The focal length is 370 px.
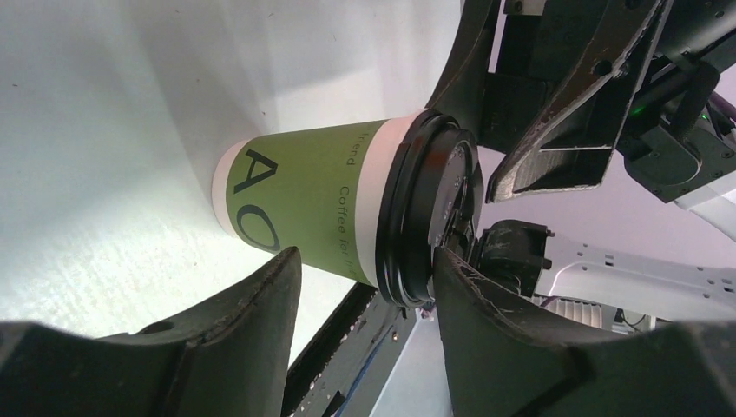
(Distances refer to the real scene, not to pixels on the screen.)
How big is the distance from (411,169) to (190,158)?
115mm

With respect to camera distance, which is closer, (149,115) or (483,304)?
(483,304)

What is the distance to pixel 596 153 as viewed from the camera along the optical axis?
0.665 feet

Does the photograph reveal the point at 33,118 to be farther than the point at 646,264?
No

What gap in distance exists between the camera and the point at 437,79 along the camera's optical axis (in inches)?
19.97

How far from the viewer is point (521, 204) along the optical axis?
0.756 meters

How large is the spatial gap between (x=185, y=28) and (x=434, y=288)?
16.5 centimetres

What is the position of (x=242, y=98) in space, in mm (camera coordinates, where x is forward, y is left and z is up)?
(210, 72, 63)

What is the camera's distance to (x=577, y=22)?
20.3cm

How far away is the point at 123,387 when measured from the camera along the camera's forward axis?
0.047 m

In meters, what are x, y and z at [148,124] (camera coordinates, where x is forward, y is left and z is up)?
(0.165, 0.098, 0.038)

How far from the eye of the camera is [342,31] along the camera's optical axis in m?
0.294

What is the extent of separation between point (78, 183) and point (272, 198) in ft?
0.241

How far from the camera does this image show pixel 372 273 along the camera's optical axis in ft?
0.472

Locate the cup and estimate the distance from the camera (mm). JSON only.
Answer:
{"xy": [304, 208], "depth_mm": 159}

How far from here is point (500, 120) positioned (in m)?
0.250

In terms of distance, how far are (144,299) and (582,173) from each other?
0.234m

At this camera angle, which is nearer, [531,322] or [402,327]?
[531,322]
